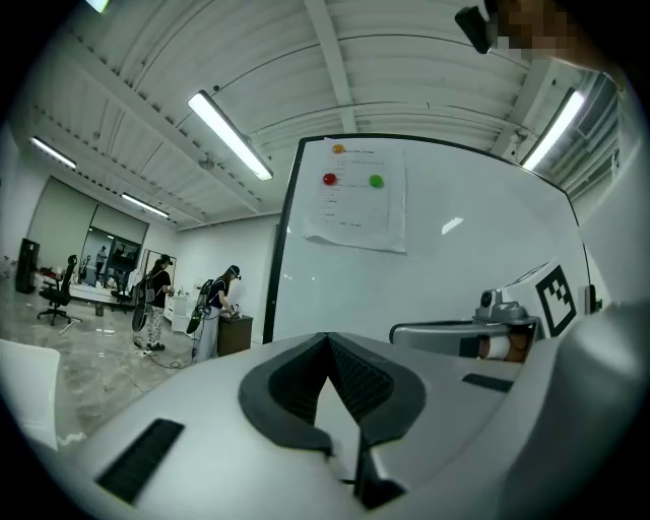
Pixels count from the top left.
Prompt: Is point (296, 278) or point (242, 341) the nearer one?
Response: point (296, 278)

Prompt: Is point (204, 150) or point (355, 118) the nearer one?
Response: point (355, 118)

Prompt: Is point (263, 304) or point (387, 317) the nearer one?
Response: point (387, 317)

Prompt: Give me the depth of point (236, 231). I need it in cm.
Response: 313

